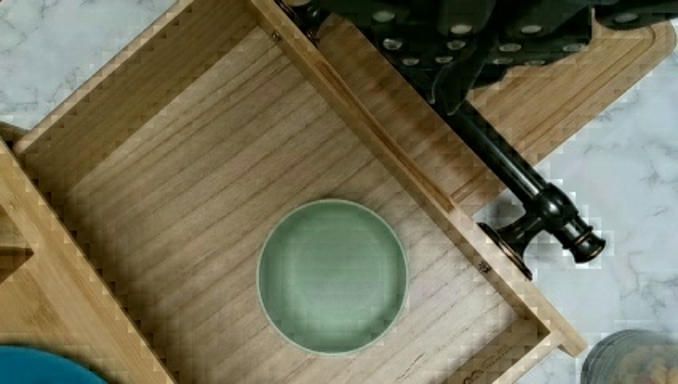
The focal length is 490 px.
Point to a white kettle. No white kettle visible.
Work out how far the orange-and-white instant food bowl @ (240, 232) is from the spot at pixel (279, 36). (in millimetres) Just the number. Orange-and-white instant food bowl not visible.
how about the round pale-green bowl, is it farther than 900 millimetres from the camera No.
